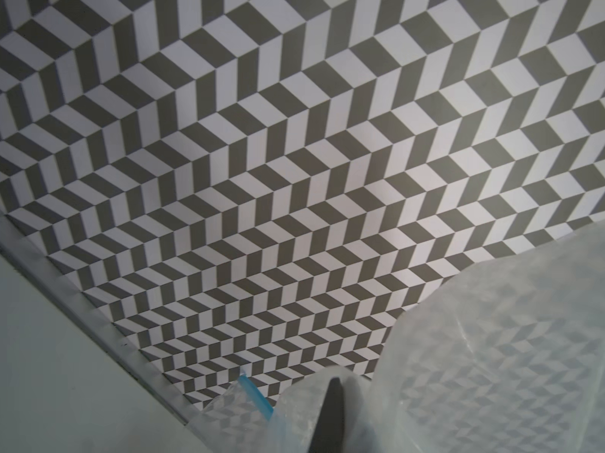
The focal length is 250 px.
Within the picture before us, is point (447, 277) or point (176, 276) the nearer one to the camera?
point (447, 277)

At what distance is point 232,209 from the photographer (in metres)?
0.264

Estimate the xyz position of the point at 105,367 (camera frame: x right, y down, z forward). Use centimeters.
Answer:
(-25.0, 17.0, 33.9)

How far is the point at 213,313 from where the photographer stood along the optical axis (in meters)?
0.324

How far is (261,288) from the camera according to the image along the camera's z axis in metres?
0.303

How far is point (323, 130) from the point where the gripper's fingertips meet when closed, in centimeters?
18.8

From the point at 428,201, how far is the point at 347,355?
0.218 metres

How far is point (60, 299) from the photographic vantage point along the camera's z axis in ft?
1.055

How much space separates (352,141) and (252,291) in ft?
0.639

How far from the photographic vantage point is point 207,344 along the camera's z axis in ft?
1.138

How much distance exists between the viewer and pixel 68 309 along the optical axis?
32.6 cm

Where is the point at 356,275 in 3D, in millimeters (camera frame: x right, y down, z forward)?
(62, 52, 280)

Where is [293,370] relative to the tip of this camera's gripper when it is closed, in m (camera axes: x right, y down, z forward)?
(-0.021, 0.137, 0.261)

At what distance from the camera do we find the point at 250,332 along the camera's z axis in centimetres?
33.2

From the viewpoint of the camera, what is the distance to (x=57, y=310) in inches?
12.49

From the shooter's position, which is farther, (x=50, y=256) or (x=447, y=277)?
(x=50, y=256)

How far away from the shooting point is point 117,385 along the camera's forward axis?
34.3 cm

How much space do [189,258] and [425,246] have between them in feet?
0.846

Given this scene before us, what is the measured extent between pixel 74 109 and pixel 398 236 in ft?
1.031

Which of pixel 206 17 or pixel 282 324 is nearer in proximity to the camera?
pixel 206 17

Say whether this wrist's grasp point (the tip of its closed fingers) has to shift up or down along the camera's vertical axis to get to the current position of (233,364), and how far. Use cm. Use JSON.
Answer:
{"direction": "down", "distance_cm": 12.8}

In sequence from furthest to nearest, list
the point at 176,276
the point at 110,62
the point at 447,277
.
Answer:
1. the point at 176,276
2. the point at 447,277
3. the point at 110,62

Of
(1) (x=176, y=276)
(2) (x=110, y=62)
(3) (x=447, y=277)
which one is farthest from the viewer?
(1) (x=176, y=276)

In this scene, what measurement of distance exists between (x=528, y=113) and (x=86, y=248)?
453 mm

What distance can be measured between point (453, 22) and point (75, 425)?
51.0 centimetres

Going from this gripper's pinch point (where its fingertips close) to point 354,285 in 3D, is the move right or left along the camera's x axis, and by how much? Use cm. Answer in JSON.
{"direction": "right", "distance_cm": 5.2}

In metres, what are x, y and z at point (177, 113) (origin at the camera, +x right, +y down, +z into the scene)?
(-0.106, -0.091, 0.234)
